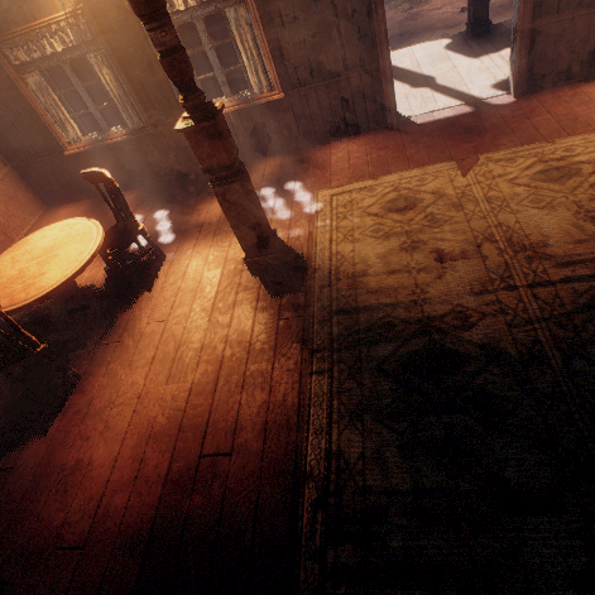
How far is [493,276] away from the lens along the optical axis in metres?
3.36

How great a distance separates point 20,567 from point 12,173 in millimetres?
5926

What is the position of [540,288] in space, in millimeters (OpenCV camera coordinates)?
(1910, -77, 3149)

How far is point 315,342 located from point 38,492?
245cm

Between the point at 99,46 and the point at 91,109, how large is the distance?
97cm

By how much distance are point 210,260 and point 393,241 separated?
210 centimetres

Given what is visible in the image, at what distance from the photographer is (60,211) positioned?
22.5ft

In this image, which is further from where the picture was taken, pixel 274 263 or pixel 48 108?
pixel 48 108

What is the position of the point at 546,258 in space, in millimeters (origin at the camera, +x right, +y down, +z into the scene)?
(2080, -334, 3323)

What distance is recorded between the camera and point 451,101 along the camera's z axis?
556 centimetres

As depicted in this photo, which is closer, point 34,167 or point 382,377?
point 382,377

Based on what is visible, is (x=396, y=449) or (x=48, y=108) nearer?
(x=396, y=449)

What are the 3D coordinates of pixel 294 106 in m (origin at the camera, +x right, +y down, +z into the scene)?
(-0.03, -2.69, 5.51)

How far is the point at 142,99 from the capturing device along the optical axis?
5.61 metres

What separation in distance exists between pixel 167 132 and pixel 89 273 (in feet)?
7.80

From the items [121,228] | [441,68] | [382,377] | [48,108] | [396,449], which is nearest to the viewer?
[396,449]

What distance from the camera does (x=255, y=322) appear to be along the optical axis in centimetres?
384

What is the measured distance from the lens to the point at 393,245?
3.95 m

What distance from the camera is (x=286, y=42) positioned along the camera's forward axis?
4939 millimetres

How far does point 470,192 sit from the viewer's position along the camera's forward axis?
4144 millimetres

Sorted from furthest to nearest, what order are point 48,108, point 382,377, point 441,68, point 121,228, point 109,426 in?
point 441,68, point 48,108, point 121,228, point 109,426, point 382,377

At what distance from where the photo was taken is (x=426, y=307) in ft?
11.0

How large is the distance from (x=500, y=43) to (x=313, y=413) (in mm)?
7009
